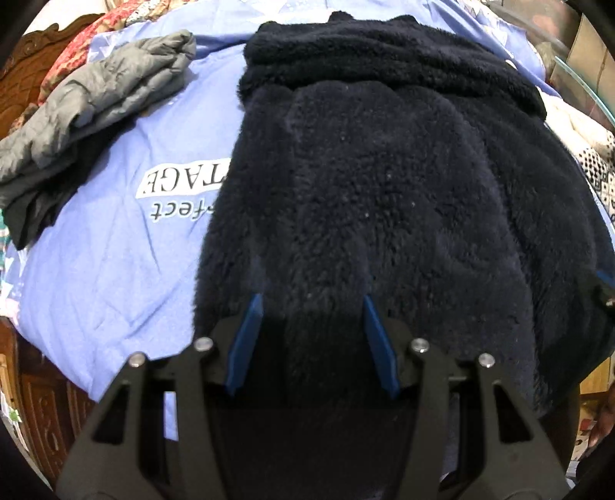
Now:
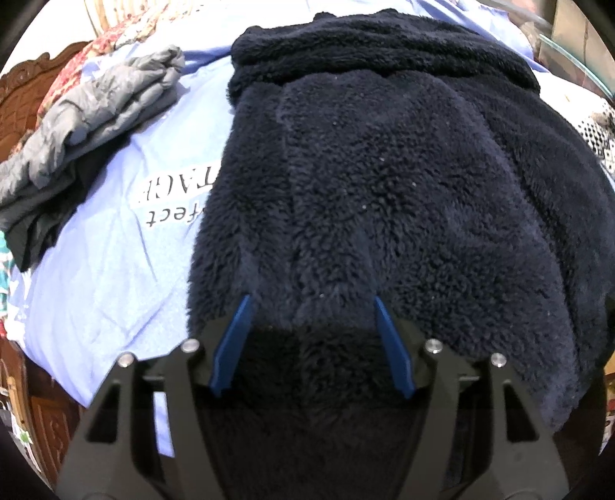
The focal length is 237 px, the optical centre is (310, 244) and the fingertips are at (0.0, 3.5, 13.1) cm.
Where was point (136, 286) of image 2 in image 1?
[141, 278]
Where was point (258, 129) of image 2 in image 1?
[268, 136]
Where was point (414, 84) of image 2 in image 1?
[422, 102]
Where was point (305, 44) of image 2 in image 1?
[320, 50]
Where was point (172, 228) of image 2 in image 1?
[177, 223]
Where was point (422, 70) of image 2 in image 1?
[431, 87]
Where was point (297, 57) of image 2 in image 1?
[311, 63]
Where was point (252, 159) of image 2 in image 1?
[262, 166]
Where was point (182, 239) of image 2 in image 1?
[187, 235]
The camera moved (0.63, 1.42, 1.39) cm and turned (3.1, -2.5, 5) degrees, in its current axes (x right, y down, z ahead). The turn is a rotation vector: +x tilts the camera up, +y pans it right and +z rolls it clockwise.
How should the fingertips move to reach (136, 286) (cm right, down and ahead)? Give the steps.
In image 1: (141, 278)
Lens distortion: too large to triangulate
Estimated depth ≈ 13.7 cm
Right of the camera ≈ -12.7 cm
Down from the camera ≈ 3.1 cm
From the fingertips = (right, down, depth) - fingertips = (-12.7, 3.1, 13.7) - (0.0, 3.5, 13.1) = (-12.7, -0.4, 0.6) cm
Would the fingertips close on that exact spot? no
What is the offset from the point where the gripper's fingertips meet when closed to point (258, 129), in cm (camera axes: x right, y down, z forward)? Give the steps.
In image 1: (268, 136)
Lens distortion: too large to triangulate
Estimated depth ≈ 14.8 cm
Right of the camera ≈ -3.6 cm
Down from the camera ≈ -8.0 cm
From the fingertips = (right, down, depth) - fingertips = (-3.6, -8.0, 14.8) - (0.0, 3.5, 13.1) = (-3.6, -11.5, 1.7) cm
Would the fingertips close on that exact spot? no
